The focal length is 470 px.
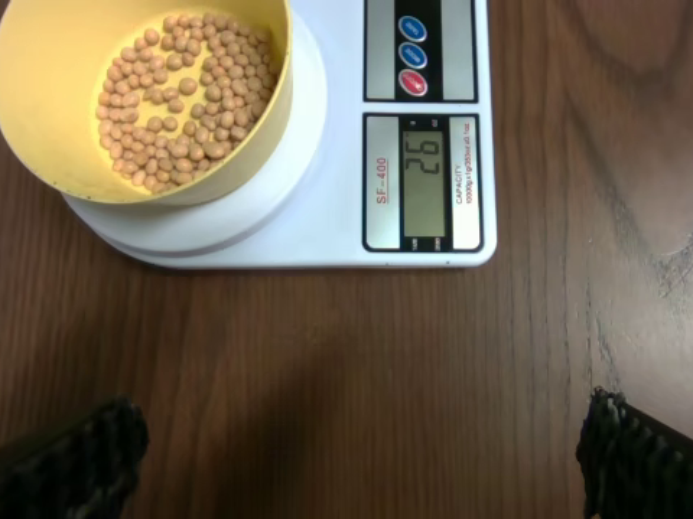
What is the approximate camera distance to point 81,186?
0.18 metres

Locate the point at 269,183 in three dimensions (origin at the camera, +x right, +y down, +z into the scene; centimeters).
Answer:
(-3.2, -3.2, 20.0)

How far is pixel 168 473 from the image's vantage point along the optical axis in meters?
0.23

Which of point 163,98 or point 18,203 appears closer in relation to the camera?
point 163,98

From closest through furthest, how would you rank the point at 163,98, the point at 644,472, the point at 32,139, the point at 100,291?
1. the point at 644,472
2. the point at 32,139
3. the point at 163,98
4. the point at 100,291

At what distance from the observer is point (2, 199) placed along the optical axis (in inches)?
10.81

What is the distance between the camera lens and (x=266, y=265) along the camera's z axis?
21.8 cm

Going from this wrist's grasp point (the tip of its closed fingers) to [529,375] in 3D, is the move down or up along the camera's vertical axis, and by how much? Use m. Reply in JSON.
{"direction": "down", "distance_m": 0.019}

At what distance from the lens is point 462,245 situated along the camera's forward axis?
0.696ft

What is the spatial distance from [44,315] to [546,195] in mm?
269

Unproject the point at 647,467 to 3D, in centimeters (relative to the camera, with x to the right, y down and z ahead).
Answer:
(5.0, 3.5, 7.5)

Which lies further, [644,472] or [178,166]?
[178,166]

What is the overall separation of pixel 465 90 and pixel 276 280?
13.3cm

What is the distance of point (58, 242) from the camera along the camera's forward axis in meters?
0.26

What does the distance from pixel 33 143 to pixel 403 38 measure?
17.1 cm

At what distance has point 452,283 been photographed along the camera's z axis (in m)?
0.23

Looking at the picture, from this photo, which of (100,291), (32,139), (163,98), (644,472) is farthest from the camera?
(100,291)

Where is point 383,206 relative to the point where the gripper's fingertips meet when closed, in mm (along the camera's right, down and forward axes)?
(14, -58, 122)

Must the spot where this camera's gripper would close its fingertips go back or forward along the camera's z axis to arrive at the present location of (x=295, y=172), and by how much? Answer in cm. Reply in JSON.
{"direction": "forward", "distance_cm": 10.9}

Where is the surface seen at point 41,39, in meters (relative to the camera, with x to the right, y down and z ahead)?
(-0.127, -0.091, 0.198)

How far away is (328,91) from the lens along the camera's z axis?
230mm

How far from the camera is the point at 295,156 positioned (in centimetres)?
20.3

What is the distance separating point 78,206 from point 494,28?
0.741ft

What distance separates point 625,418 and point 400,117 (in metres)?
0.17

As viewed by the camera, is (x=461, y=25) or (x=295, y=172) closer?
(x=295, y=172)

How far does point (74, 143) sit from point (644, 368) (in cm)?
27.2

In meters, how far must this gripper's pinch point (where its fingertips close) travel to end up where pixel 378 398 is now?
0.13
